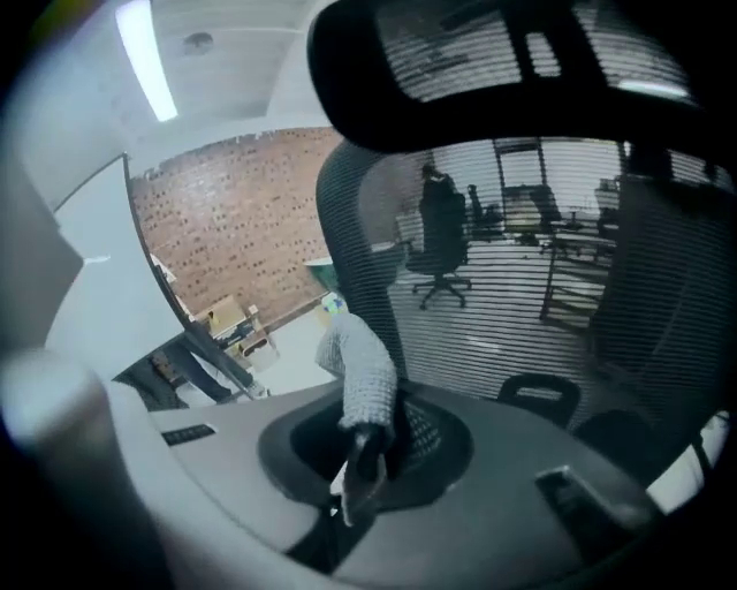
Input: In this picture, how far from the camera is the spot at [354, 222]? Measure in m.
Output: About 0.150 metres.
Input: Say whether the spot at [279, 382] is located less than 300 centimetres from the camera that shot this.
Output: Yes.
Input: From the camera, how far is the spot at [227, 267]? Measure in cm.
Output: The camera is 157.1 centimetres from the spot at [227, 267].
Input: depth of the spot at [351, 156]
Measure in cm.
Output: The depth is 12.5 centimetres.
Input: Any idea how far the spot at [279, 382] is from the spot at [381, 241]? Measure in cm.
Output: I get 162.2 centimetres.
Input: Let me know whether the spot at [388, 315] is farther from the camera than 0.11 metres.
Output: Yes.
